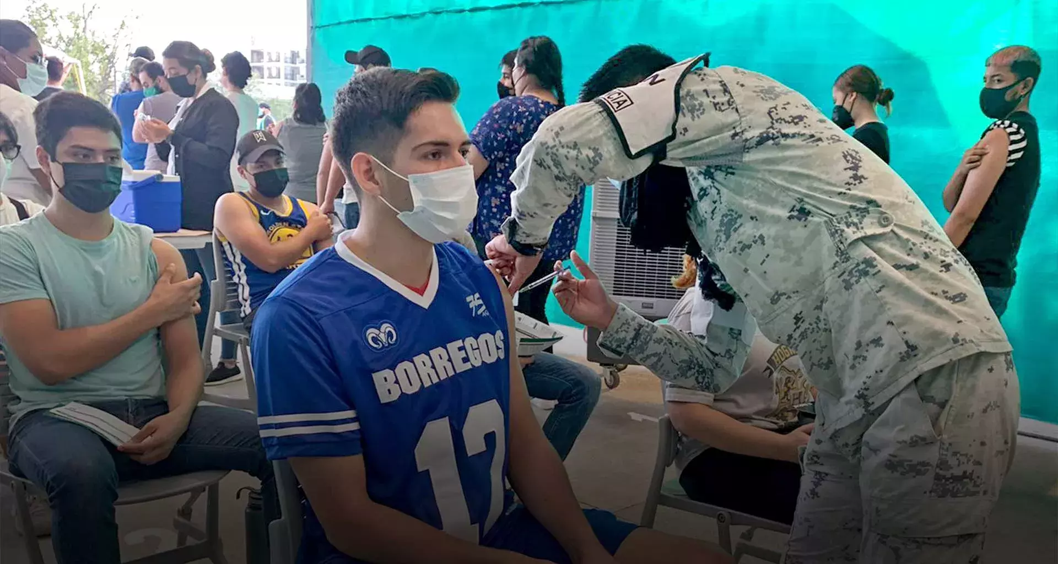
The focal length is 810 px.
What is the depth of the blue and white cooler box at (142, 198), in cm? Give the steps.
Endpoints: (110, 208), (181, 208)
True size: about 28.6 cm
Size in the image = 181 - 110 = 71 px
Depth = focal length * true size / size in the image = 810 * 28.6 / 71 = 326.3 cm
